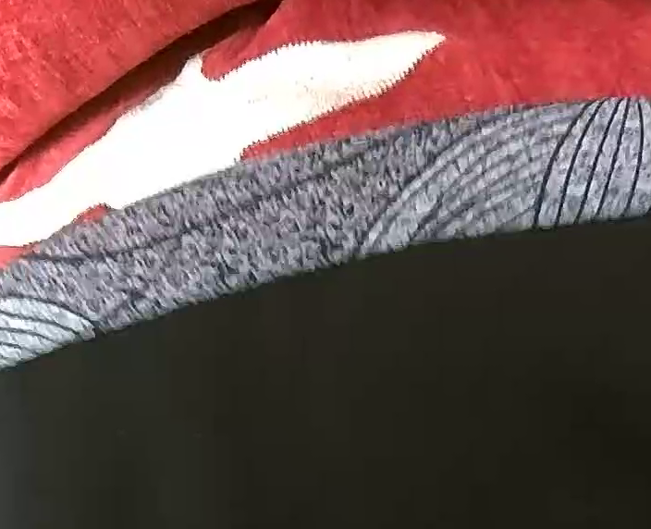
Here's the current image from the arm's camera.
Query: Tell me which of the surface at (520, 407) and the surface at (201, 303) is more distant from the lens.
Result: surface at (201, 303)
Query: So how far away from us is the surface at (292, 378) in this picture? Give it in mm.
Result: 125
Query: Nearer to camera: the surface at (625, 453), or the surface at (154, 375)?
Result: surface at (625, 453)
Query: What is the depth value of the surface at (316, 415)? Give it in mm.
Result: 120
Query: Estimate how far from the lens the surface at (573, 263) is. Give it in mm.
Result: 119
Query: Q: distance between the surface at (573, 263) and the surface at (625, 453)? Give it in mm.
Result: 44
